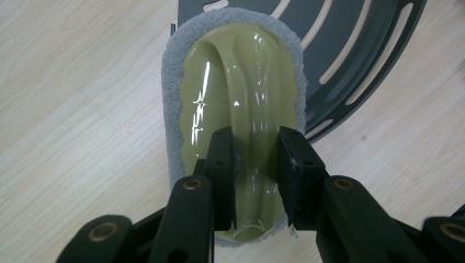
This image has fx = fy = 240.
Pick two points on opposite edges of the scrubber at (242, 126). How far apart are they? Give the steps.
Physical size ≈ 7.2 cm
Edge pixels: (166, 126), (303, 126)
Apparent size = 303 − 166 = 137 px
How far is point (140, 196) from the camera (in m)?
0.24
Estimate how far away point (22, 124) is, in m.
0.21
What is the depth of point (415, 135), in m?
0.27
